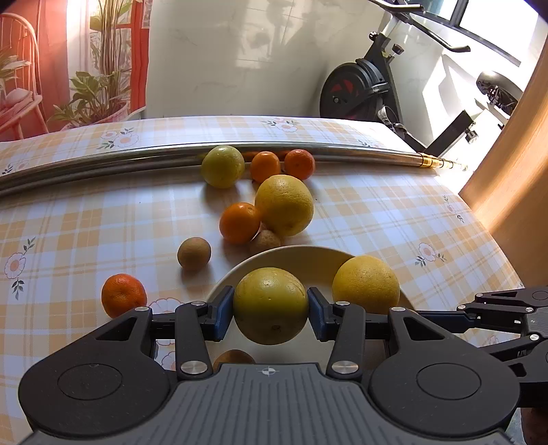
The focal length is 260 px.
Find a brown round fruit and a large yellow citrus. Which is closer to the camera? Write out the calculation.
Brown round fruit: pixel (195, 251), depth ~ 20.2 cm
Large yellow citrus: pixel (284, 203), depth ~ 22.7 cm
Comparison: 20.2 < 22.7
Answer: brown round fruit
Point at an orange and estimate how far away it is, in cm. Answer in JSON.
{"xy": [122, 292], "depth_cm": 15.4}
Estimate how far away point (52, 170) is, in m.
0.217
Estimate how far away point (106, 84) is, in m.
0.697
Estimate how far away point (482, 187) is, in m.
0.419
